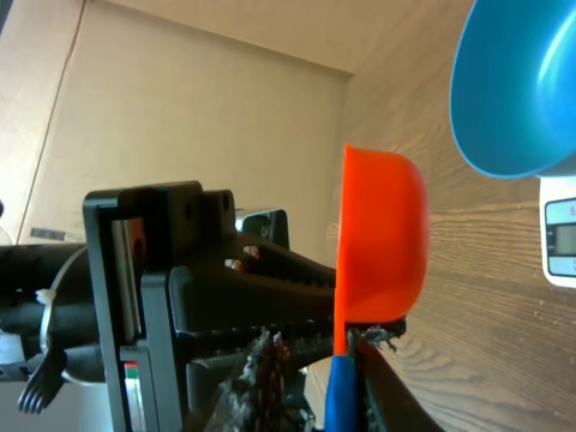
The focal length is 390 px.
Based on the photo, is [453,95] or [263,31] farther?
[263,31]

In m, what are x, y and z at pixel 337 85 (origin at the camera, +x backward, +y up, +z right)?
(-0.998, 0.336, 0.131)

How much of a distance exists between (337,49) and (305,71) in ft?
0.50

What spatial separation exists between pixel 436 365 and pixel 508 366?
4.44 inches

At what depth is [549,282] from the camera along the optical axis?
292mm

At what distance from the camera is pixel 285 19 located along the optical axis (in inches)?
30.02

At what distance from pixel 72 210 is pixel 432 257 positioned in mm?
783

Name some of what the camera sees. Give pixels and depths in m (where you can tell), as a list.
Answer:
- red-orange scoop [383,240]
- blue bowl [564,83]: 0.259 m

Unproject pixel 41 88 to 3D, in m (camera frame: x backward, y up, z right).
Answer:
(-0.877, 0.275, -0.527)

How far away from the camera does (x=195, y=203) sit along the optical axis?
15.8cm

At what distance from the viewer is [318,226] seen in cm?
99.2

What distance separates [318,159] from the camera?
3.264 feet

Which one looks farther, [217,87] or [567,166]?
[217,87]

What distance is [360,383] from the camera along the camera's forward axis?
7.7 cm

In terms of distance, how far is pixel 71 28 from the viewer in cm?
87.5

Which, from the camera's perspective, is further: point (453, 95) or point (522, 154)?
point (453, 95)

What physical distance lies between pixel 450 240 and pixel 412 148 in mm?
188

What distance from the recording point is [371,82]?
804 mm
